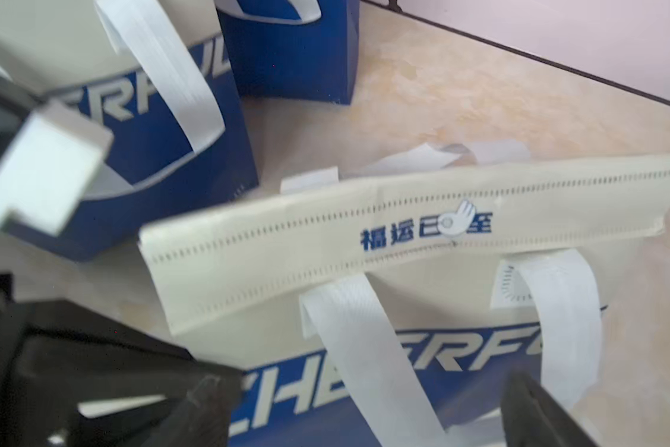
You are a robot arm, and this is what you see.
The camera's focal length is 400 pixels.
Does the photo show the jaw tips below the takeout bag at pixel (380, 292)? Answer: yes
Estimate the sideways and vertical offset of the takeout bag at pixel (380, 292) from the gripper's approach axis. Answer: right 0.5 cm, down 2.1 cm
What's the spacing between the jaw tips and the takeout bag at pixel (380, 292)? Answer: 6.1 cm
